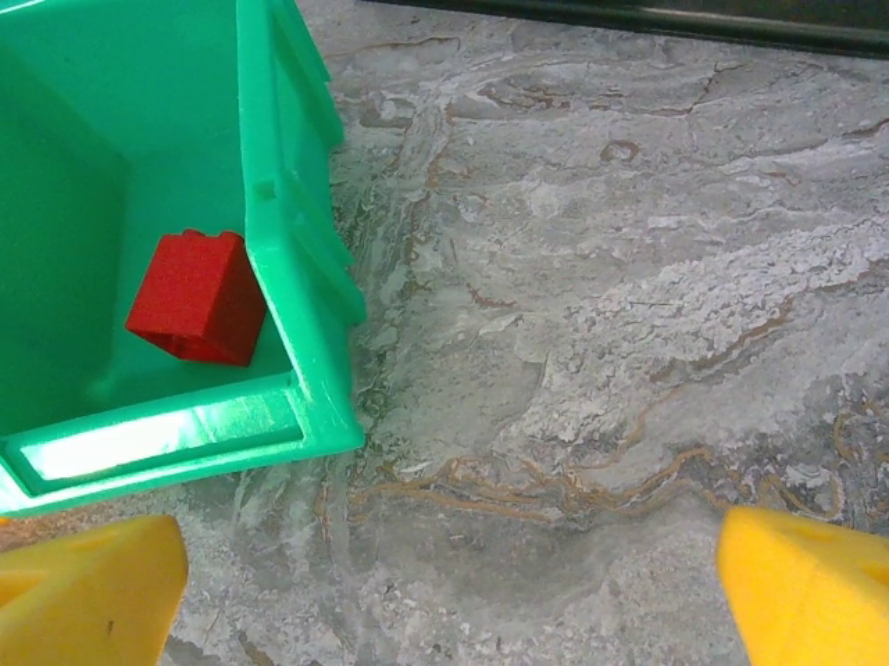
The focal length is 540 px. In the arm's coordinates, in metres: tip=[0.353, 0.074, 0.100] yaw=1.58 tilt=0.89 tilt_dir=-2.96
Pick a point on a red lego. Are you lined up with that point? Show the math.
Red lego: at (199, 308)
Going straight down, the gripper lands at: (509, 557)
Error right in the picture ≈ -0.095 m
Error up in the picture ≈ 0.079 m
Picture right, in the arm's axes = (cos(yaw), sin(yaw)) = (cos(1.58), sin(1.58)) = (-0.009, 1.000)
Picture up, in the arm's axes = (-sin(yaw), cos(yaw)) = (-1.000, -0.009)
Move = error right × picture right + error up × picture up = -0.095 × (-0.009, 1.000) + 0.079 × (-1.000, -0.009) = (-0.078, -0.096) m
Target = tip + move = (0.353, 0.074) + (-0.078, -0.096) = (0.275, -0.022) m
Length of the move = √((-0.078)² + (-0.096)²) = 0.124 m
Lined up (within 0.02 m)? 0.124 ≥ 0.02, so no
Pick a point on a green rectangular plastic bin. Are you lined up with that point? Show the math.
Green rectangular plastic bin: at (159, 117)
Going straight down, the gripper lands at: (509, 557)
Error right in the picture ≈ -0.141 m
Error up in the picture ≈ 0.186 m
Picture right, in the arm's axes = (cos(yaw), sin(yaw)) = (cos(1.58), sin(1.58)) = (-0.009, 1.000)
Picture up, in the arm's axes = (-sin(yaw), cos(yaw)) = (-1.000, -0.009)
Move = error right × picture right + error up × picture up = -0.141 × (-0.009, 1.000) + 0.186 × (-1.000, -0.009) = (-0.185, -0.143) m
Target = tip + move = (0.353, 0.074) + (-0.185, -0.143) = (0.168, -0.069) m
Length of the move = √((-0.185)² + (-0.143)²) = 0.234 m
Lined up (within 0.02 m)? 0.234 ≥ 0.02, so no
